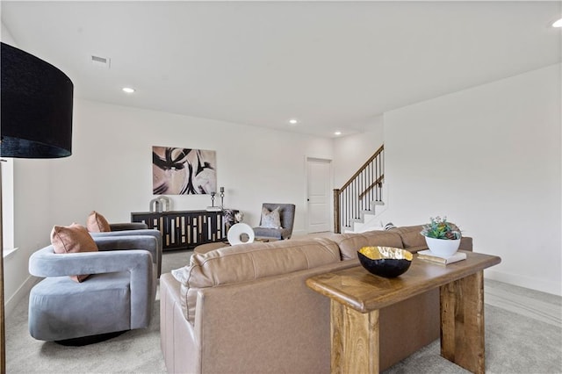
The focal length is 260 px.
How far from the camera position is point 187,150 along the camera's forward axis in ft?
16.3

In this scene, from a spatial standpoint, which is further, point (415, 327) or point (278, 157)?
point (278, 157)

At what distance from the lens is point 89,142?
4.18 m

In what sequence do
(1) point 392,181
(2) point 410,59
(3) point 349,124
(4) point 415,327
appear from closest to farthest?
(4) point 415,327
(2) point 410,59
(1) point 392,181
(3) point 349,124

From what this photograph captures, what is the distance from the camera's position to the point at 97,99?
4086 millimetres

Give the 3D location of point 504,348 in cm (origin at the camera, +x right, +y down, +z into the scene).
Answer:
(162, 116, 191)

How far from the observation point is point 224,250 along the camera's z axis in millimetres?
1201

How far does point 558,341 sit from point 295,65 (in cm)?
333

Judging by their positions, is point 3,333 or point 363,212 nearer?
point 3,333

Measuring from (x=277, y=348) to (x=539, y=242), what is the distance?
3566 millimetres

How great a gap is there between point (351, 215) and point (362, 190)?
0.65 metres

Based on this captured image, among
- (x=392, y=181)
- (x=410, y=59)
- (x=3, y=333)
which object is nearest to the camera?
(x=3, y=333)

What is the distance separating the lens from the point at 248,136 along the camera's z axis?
5715 millimetres

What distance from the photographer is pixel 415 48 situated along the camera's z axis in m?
2.61

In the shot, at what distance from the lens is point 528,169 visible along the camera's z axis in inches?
124

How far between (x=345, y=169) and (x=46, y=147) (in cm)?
624

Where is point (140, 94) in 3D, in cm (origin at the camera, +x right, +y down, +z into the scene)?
(-204, -134, 383)

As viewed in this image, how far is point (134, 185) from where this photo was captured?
452 cm

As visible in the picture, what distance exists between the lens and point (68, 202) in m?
4.03

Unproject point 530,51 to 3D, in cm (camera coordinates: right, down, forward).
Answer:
(254, -138, 268)

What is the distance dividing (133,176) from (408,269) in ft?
14.8

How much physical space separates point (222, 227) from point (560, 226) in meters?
4.69
